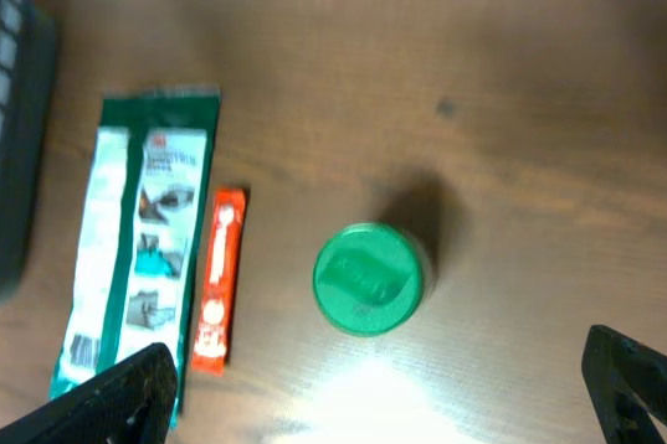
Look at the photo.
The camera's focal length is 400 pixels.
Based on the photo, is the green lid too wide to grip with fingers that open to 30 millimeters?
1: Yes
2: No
1
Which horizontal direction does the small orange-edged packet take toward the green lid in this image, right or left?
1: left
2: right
2
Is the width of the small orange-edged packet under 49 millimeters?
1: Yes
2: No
1
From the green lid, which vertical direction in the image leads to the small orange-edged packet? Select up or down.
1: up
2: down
2
